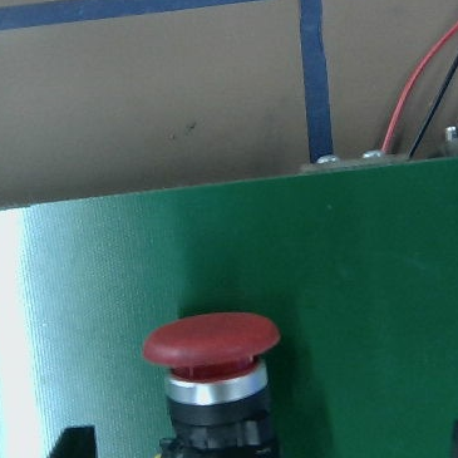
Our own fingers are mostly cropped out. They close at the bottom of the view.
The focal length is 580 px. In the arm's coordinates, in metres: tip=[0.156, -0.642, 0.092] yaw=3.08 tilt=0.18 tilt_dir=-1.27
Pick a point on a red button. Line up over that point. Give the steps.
Red button: at (215, 345)
Going straight down, the gripper lands at: (270, 425)
Offset right in the image ~ -0.015 m
Offset up in the image ~ 0.024 m
Image right, in the arm's axes = (cos(yaw), sin(yaw)) = (cos(3.08), sin(3.08)) = (-0.998, 0.062)
Image up, in the arm's axes = (-sin(yaw), cos(yaw)) = (-0.062, -0.998)
Move = offset right * image right + offset up * image up = -0.015 * (-0.998, 0.062) + 0.024 * (-0.062, -0.998) = (0.013, -0.025) m
Goal = tip + move = (0.156, -0.642) + (0.013, -0.025) = (0.169, -0.667) m
Distance to move = sqrt(0.013**2 + (-0.025)**2) = 0.028 m
Lined up to begin with (within 0.02 m)? 0.028 >= 0.02, so no
